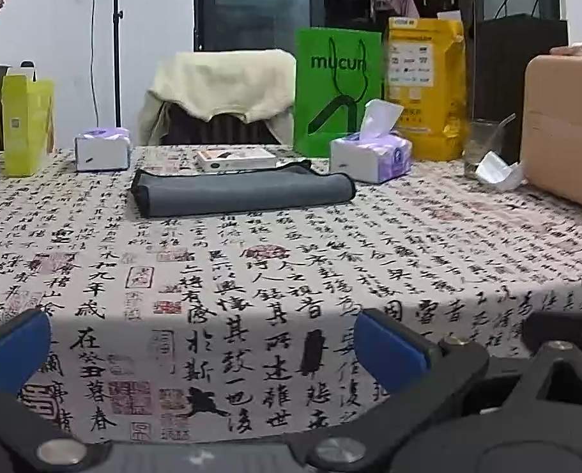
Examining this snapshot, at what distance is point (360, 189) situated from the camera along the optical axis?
0.751 metres

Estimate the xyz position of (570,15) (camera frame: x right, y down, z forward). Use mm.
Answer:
(1981, -1399, 2576)

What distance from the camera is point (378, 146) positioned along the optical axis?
0.791 m

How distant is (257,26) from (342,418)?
2374 millimetres

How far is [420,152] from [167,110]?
1.051 metres

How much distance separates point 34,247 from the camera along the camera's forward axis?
1.492 feet

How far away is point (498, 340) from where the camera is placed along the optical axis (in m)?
0.429

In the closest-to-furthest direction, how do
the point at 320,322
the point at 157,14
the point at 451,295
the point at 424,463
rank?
1. the point at 424,463
2. the point at 320,322
3. the point at 451,295
4. the point at 157,14

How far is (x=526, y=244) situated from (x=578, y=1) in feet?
10.133

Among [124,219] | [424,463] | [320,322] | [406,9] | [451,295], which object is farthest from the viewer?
[406,9]

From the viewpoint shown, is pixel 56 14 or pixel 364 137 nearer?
pixel 364 137

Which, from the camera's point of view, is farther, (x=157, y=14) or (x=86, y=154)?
(x=157, y=14)

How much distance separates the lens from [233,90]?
5.805 feet

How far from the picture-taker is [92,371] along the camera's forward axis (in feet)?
1.170

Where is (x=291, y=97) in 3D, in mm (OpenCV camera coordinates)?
(9, -536, 1802)

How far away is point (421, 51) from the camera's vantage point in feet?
3.165

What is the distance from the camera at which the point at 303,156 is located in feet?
3.418

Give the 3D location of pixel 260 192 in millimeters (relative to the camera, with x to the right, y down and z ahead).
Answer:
(-39, -58, 622)

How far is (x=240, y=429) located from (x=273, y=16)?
7.908 ft

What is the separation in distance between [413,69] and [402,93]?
0.060 m

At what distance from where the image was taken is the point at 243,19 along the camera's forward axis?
2.362 m

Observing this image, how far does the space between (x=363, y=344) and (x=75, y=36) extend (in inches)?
86.24
